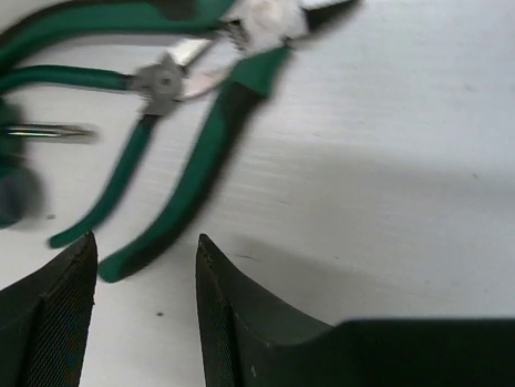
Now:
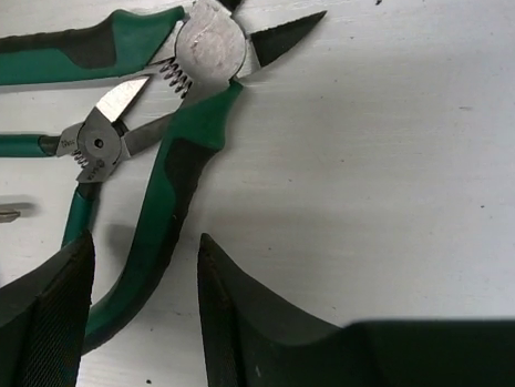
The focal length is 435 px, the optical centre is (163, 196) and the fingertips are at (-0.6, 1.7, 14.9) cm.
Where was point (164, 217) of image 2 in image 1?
[211, 150]
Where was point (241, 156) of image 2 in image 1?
[282, 105]
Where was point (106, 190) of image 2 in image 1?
[165, 122]
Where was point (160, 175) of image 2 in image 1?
[212, 112]
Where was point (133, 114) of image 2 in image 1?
[198, 63]
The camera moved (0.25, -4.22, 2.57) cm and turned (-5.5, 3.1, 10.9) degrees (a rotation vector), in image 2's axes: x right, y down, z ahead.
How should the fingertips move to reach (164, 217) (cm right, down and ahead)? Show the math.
In image 1: (211, 150)
Lens distortion: small
Without the rotation = (211, 150) rotated by (5.5, -3.1, -10.9) degrees = (174, 102)
Disparity in y = 102 - 217 = -115 px
Pixels from centre = 102 - 196 = -94 px
Depth = (focal length · move down - pixels from centre · move ahead) / disparity = (435 · (-4.22) - (-94) · 2.57) / (-115) = (-1835.7 - (-241.58)) / (-115) = -1594.12 / (-115) = 13.9 cm
Right of the camera = (x - centre x) · depth / focal length = (164 - 163) · 13.9 / 435 = 0.0 cm
Down from the camera = (y - centre y) · depth / focal length = (217 - 196) · 13.9 / 435 = 0.7 cm
Offset = (right, down, depth) - fingertips = (0.0, 0.7, 13.9) - (-0.6, 1.7, 14.9) = (0.6, -1.0, -1.0) cm
Would closing now pinch that exact spot? maybe
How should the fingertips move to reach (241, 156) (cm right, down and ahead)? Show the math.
In image 1: (282, 105)
Lens distortion: small
Without the rotation = (282, 105) rotated by (5.5, -3.1, -10.9) degrees = (237, 43)
Disparity in y = 43 - 156 = -113 px
Pixels from centre = 43 - 196 = -153 px
Depth = (focal length · move down - pixels from centre · move ahead) / disparity = (435 · (-4.22) - (-153) · 2.57) / (-113) = (-1835.7 - (-393.21)) / (-113) = -1442.49 / (-113) = 12.8 cm
Right of the camera = (x - centre x) · depth / focal length = (241 - 163) · 12.8 / 435 = 2.3 cm
Down from the camera = (y - centre y) · depth / focal length = (156 - 196) · 12.8 / 435 = -1.2 cm
Offset = (right, down, depth) - fingertips = (2.3, -1.2, 12.8) - (-0.6, 1.7, 14.9) = (2.9, -2.9, -2.1) cm
Would closing now pinch that exact spot? no
